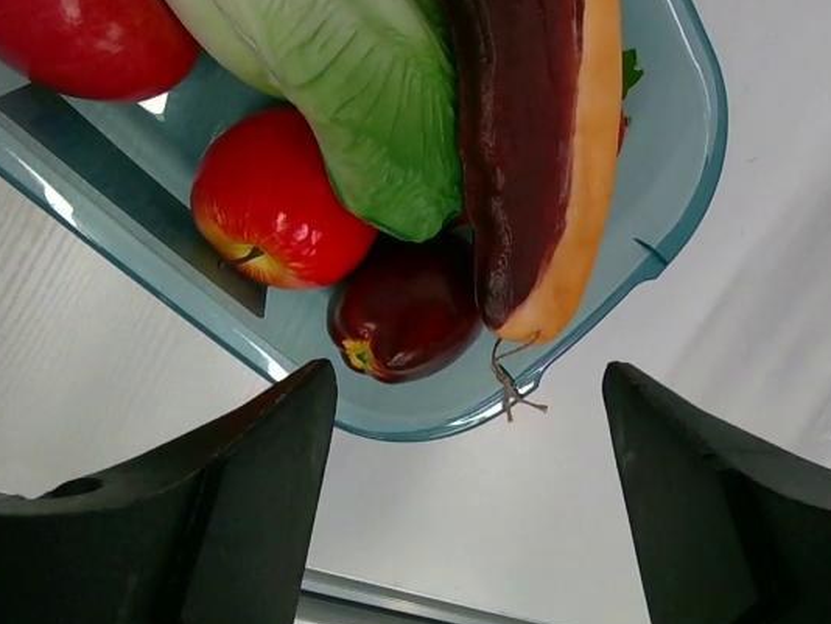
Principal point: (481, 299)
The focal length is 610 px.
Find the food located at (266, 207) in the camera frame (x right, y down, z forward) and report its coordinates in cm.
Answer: (-8.5, -3.6, 23.9)
